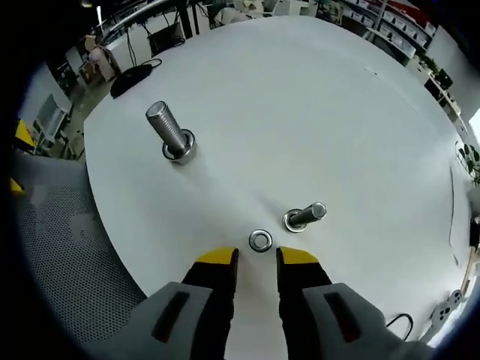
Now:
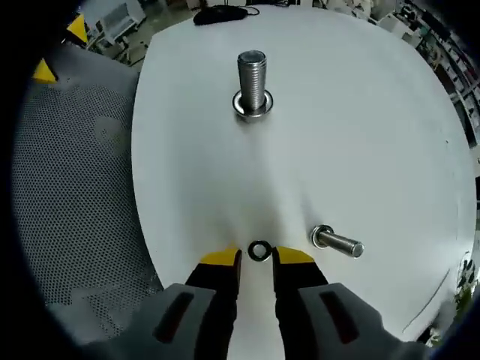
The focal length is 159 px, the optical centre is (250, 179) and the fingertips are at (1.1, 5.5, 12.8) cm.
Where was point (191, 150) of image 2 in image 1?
[150, 208]
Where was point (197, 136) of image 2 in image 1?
[150, 194]
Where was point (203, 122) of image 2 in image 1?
[150, 181]
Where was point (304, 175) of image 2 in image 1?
[249, 178]
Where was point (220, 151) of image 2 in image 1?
[173, 197]
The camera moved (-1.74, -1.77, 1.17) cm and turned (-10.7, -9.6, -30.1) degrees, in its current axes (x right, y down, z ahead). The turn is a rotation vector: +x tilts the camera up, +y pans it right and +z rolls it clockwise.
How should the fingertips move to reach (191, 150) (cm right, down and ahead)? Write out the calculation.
In image 1: (150, 208)
Lens distortion: too large to triangulate
Depth ~ 14.0 cm
Right of the camera ~ -5.5 cm
Down from the camera ~ -2.7 cm
From the fingertips = (right, down, depth) - fingertips = (-5.5, -2.7, 14.0) - (1.1, 5.5, 12.8) = (-6.6, -8.2, 1.2) cm
Between the fingers? no
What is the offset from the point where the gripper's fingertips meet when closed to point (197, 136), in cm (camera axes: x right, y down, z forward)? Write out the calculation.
In image 1: (150, 194)
Lens distortion: too large to triangulate
Depth ~ 14.3 cm
Right of the camera ~ -5.1 cm
Down from the camera ~ -4.1 cm
From the fingertips = (right, down, depth) - fingertips = (-5.1, -4.1, 14.3) - (1.1, 5.5, 12.8) = (-6.2, -9.6, 1.5) cm
Between the fingers? no
